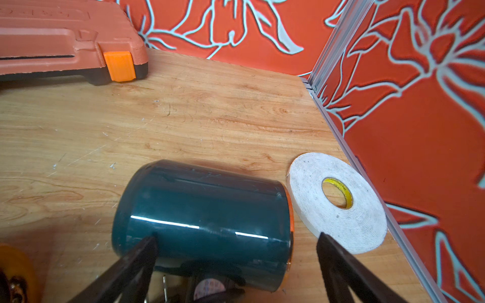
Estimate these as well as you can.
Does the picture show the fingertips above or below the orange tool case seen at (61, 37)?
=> below
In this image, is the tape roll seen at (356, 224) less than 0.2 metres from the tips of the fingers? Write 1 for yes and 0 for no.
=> 1
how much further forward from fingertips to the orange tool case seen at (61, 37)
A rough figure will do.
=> 20 centimetres
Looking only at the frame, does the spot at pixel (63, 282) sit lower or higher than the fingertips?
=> lower
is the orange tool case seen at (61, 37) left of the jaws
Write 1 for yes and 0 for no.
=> 1
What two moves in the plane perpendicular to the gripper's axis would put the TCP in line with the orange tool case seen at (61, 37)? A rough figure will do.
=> left 24 centimetres and up 11 centimetres
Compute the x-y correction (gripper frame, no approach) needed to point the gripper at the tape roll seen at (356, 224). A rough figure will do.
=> right 14 centimetres and down 7 centimetres
